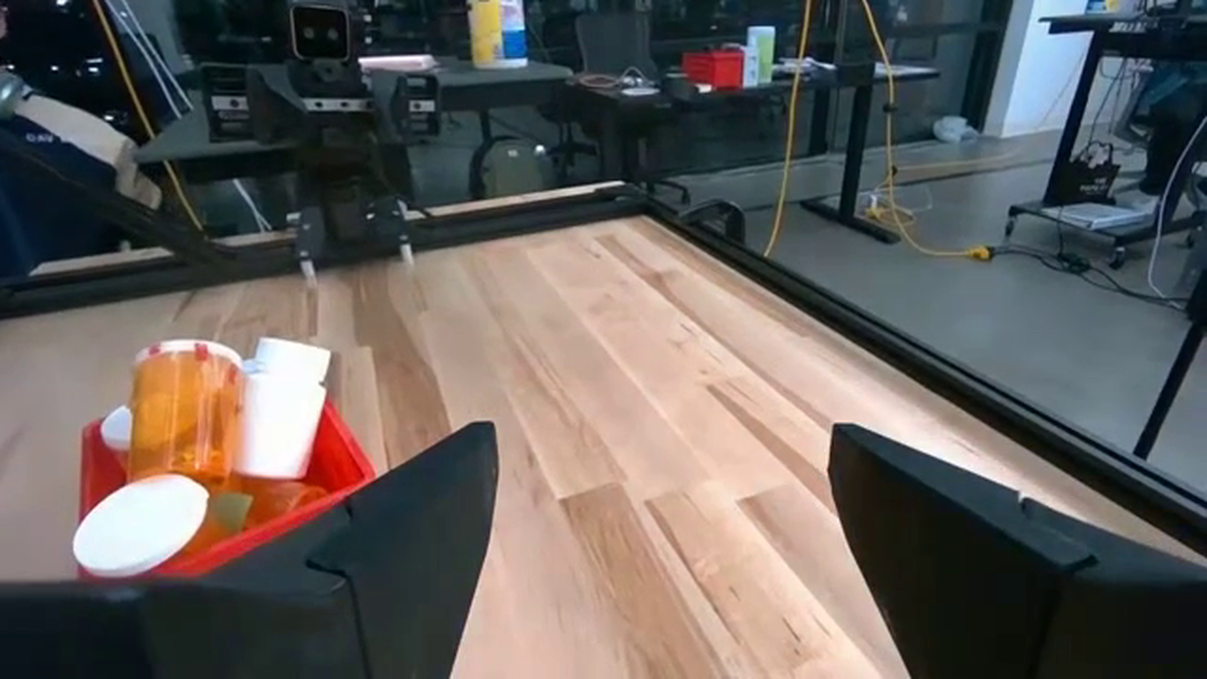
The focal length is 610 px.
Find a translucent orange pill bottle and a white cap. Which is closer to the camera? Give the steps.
Translucent orange pill bottle: at (185, 398), depth ≈ 28.0 cm
White cap: at (140, 527), depth ≈ 24.4 cm
Comparison: 24.4 < 28.0
Answer: white cap
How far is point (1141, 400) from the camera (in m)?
1.813
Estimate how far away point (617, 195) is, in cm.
84.7
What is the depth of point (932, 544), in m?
0.078
